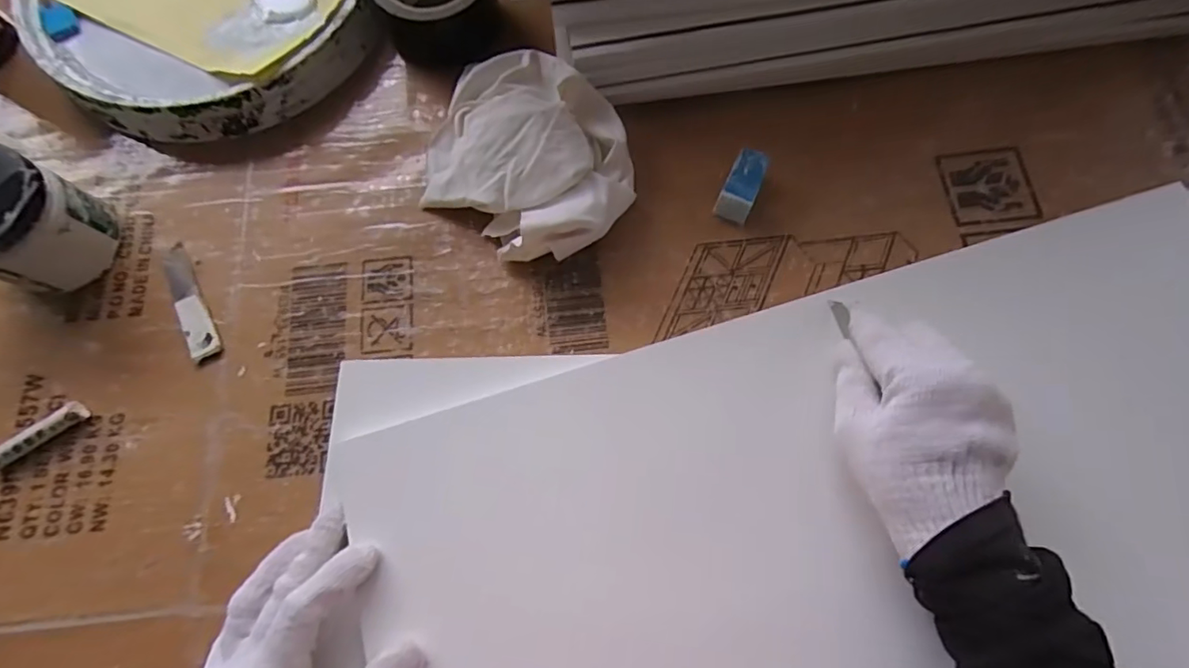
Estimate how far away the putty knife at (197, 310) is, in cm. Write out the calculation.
Edges: (172, 246), (209, 358)
True size parallel to the image plane: about 8.9 cm
Size in pixels = sqrt((209 - 172)^2 + (358 - 246)^2) = 118 px
Focal length: about 530 px
Depth = focal length * true size / size in pixels = 530 * 8.9 / 118 = 40.0 cm
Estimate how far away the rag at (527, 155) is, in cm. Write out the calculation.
Edges: (425, 166), (634, 166)
True size parallel to the image plane: about 16.0 cm
Size in pixels = 634 - 425 = 209 px
Depth = focal length * true size / size in pixels = 530 * 16.0 / 209 = 40.6 cm
